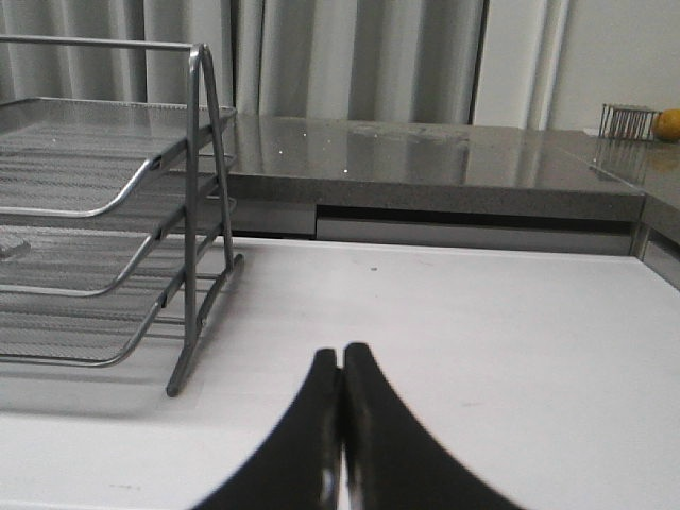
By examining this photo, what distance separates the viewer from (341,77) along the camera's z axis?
4.110 ft

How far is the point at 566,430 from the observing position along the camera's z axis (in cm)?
41.2

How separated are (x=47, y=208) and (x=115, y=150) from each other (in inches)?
7.50

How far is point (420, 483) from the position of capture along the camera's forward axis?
6.4 centimetres

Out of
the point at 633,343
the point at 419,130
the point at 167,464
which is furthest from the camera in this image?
the point at 419,130

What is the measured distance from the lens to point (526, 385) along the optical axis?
46.4 centimetres

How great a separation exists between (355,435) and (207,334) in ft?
1.505

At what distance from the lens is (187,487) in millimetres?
347

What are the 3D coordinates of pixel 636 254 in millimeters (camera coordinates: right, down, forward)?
(425, 17, 748)

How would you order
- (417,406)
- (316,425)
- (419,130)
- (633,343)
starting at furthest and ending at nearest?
(419,130) > (633,343) > (417,406) > (316,425)

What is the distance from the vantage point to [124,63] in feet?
4.033

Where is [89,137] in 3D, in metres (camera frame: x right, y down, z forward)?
(-0.274, -0.117, 0.585)

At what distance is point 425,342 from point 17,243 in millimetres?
506

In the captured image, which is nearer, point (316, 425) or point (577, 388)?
point (316, 425)

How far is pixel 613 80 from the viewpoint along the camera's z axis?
1.234 m

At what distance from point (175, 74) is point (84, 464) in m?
1.057

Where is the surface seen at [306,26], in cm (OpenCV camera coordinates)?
(-7.1, -50.9, 123.6)

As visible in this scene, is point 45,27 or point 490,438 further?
point 45,27

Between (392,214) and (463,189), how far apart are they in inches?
4.19

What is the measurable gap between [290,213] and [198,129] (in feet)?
0.988

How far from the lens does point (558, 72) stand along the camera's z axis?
123.0cm

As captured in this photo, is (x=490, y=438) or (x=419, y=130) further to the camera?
(x=419, y=130)

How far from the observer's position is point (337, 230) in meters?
0.760
